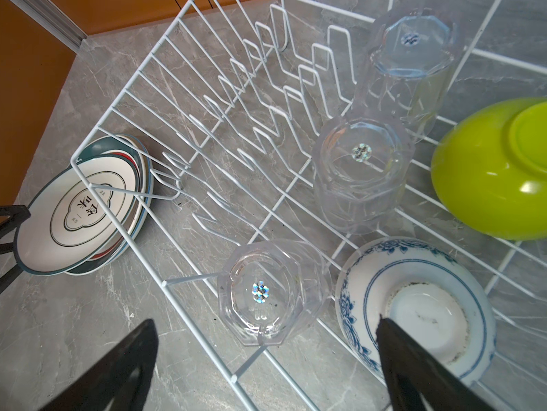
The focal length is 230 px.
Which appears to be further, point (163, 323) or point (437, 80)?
point (163, 323)

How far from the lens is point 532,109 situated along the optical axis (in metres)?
0.17

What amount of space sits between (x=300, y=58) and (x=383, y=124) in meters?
0.23

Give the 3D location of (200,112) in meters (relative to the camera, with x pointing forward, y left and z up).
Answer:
(0.376, 0.123, 0.144)

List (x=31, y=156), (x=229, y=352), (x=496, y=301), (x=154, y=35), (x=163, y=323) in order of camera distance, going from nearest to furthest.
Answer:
(x=496, y=301), (x=229, y=352), (x=163, y=323), (x=154, y=35), (x=31, y=156)

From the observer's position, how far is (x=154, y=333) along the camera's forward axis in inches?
3.65

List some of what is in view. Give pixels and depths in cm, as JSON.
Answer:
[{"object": "patterned bowl", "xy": [425, 305], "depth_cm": 16.1}, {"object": "green bowl", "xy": [514, 170], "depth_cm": 16.7}, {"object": "upturned cup", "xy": [263, 291], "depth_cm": 16.2}]

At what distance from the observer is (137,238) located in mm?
349

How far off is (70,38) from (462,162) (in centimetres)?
85.3

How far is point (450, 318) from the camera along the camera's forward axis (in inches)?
6.10

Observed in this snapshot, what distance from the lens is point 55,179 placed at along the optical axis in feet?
1.20

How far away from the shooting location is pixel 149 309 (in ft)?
1.03

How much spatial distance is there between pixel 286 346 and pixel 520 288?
8.30 inches

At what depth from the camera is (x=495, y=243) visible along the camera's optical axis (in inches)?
8.82

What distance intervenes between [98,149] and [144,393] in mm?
401

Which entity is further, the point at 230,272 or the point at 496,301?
the point at 496,301

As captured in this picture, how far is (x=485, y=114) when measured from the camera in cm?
19.3

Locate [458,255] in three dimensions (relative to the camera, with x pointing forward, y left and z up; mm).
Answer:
(230, -178, -45)
